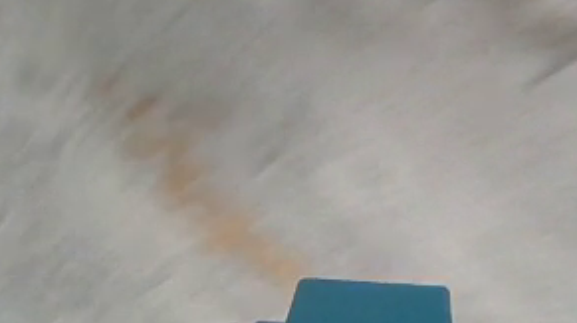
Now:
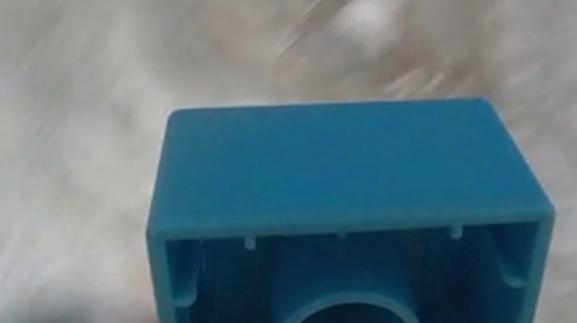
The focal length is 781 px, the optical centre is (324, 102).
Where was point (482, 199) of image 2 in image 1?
moved
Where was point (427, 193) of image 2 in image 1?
moved
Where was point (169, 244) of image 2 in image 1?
on the gripper
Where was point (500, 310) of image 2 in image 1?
on the gripper
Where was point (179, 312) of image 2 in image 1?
on the gripper
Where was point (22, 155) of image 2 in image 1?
out of view
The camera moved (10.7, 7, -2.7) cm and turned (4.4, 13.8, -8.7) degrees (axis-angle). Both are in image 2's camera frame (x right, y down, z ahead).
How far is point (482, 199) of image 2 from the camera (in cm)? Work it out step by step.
Match in image 1: it moved, so can't triangulate
Depth by eye ≈ 6.7 cm
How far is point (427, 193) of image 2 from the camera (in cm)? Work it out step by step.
Match in image 1: it moved, so can't triangulate
Depth by eye ≈ 6.7 cm
